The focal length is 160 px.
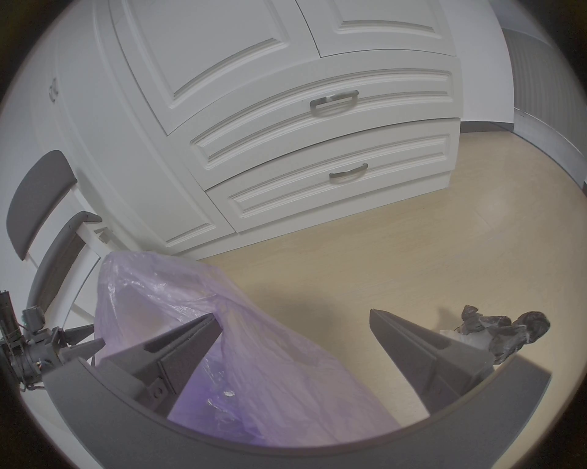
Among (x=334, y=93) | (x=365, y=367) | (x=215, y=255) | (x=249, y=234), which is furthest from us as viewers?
(x=215, y=255)

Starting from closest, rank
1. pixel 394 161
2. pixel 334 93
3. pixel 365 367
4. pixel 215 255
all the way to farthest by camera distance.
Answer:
pixel 365 367 < pixel 334 93 < pixel 394 161 < pixel 215 255

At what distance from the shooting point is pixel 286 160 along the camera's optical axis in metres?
0.38

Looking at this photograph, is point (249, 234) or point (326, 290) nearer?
point (326, 290)

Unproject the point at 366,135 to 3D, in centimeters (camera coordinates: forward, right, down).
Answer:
(32.9, 17.7, -24.5)

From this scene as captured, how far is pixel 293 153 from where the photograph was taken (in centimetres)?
36.4

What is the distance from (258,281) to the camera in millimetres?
466

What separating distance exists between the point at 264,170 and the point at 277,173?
3.5 centimetres

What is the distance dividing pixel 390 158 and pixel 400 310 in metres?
0.38

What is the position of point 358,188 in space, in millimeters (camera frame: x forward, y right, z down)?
(437, 191, -136)

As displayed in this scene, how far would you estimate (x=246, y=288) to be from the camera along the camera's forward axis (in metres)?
0.46

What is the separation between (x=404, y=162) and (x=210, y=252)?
2.519 feet

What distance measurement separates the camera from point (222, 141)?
12.79 inches

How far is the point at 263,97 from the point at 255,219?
1.116ft

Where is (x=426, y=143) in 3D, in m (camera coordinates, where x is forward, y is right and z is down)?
(0.327, 0.377, -0.260)

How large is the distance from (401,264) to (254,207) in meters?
0.44

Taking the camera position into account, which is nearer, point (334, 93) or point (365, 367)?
point (365, 367)

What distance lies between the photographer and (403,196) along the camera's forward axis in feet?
1.54

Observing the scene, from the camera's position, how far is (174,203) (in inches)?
17.17

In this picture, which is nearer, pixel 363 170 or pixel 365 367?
pixel 365 367

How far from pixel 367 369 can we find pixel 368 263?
243 mm

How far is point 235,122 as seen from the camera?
0.988 ft

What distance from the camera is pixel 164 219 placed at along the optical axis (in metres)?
0.47
